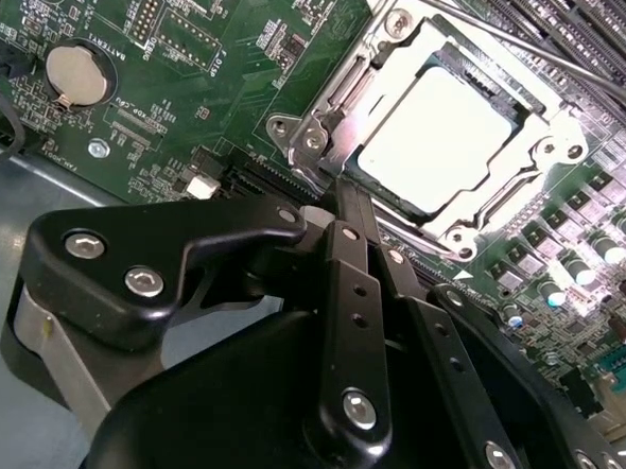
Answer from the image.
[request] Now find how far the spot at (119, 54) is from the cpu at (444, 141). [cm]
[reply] 11.5 centimeters
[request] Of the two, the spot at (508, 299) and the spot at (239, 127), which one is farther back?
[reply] the spot at (508, 299)
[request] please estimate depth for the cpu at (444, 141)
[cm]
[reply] 14.6 centimeters
